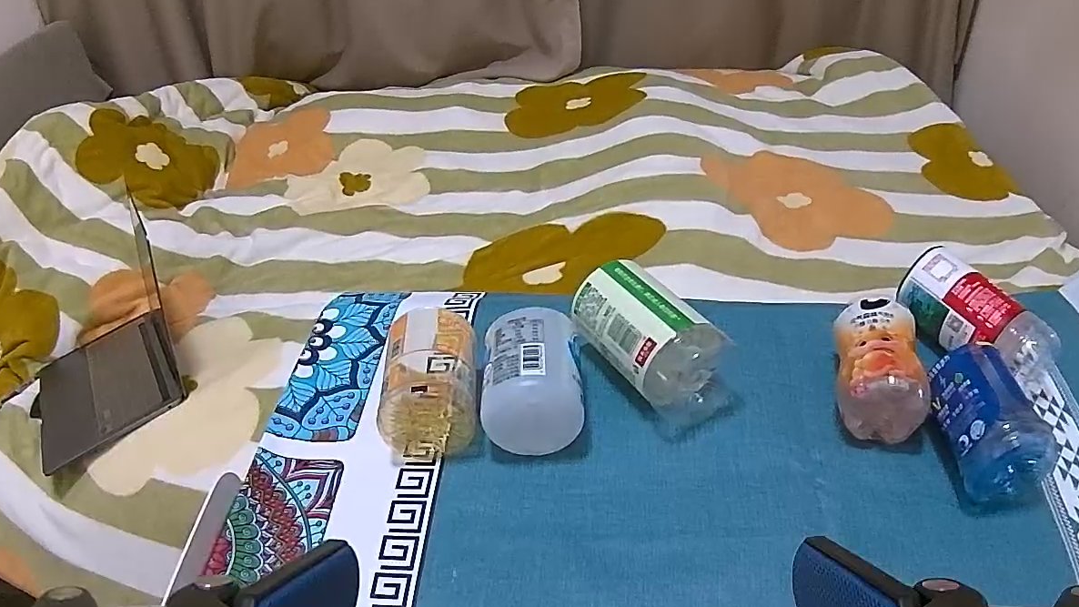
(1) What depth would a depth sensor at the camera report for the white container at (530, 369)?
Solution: Roughly 0.374 m
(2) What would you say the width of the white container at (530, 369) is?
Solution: Roughly 0.055 m
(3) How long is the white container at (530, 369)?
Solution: Roughly 0.089 m
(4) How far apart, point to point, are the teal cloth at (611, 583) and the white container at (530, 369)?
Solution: Roughly 0.124 m
